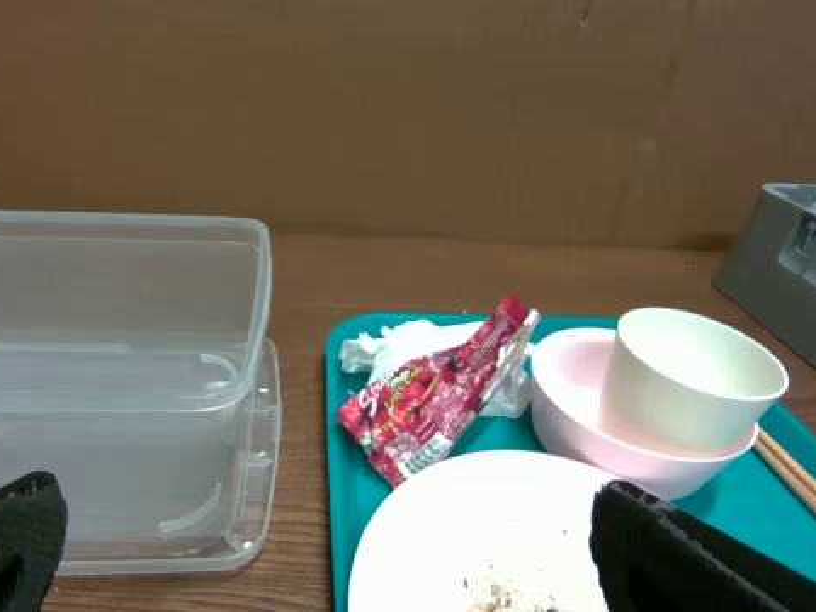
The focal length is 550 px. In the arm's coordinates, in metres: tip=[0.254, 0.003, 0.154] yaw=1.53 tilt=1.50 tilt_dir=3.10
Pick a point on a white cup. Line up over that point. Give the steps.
White cup: at (682, 408)
Going straight down, the gripper lands: below the picture
Offset right in the picture ≈ 0.174 m
Offset up in the picture ≈ 0.137 m
Picture right, in the arm's axes = (cos(yaw), sin(yaw)) = (cos(1.53), sin(1.53)) = (0.041, 0.999)
Picture up, in the arm's axes = (-sin(yaw), cos(yaw)) = (-0.999, 0.041)
Move = offset right × picture right + offset up × picture up = 0.174 × (0.041, 0.999) + 0.137 × (-0.999, 0.041) = (-0.130, 0.179) m
Target = tip + move = (0.254, 0.003) + (-0.130, 0.179) = (0.124, 0.182) m
Distance to move = √((-0.130)² + 0.179²) = 0.221 m
Lined up before moving (within 0.02 m)? 0.221 ≥ 0.02, so no
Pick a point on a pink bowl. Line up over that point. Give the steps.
Pink bowl: at (570, 357)
Going straight down, the gripper lands: below the picture
Offset right in the picture ≈ 0.165 m
Offset up in the picture ≈ 0.232 m
Picture right, in the arm's axes = (cos(yaw), sin(yaw)) = (cos(1.53), sin(1.53)) = (0.041, 0.999)
Picture up, in the arm's axes = (-sin(yaw), cos(yaw)) = (-0.999, 0.041)
Move = offset right × picture right + offset up × picture up = 0.165 × (0.041, 0.999) + 0.232 × (-0.999, 0.041) = (-0.225, 0.174) m
Target = tip + move = (0.254, 0.003) + (-0.225, 0.174) = (0.029, 0.177) m
Distance to move = √((-0.225)² + 0.174²) = 0.284 m
Lined up before moving (within 0.02 m)? 0.284 ≥ 0.02, so no
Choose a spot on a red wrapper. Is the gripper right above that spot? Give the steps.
Red wrapper: at (407, 417)
Going straight down, the gripper lands: below the picture
Offset right in the picture ≈ 0.052 m
Offset up in the picture ≈ 0.177 m
Picture right, in the arm's axes = (cos(yaw), sin(yaw)) = (cos(1.53), sin(1.53)) = (0.041, 0.999)
Picture up, in the arm's axes = (-sin(yaw), cos(yaw)) = (-0.999, 0.041)
Move = offset right × picture right + offset up × picture up = 0.052 × (0.041, 0.999) + 0.177 × (-0.999, 0.041) = (-0.175, 0.059) m
Target = tip + move = (0.254, 0.003) + (-0.175, 0.059) = (0.079, 0.062) m
Distance to move = √((-0.175)² + 0.059²) = 0.185 m
Lined up (within 0.02 m)? 0.185 ≥ 0.02, so no
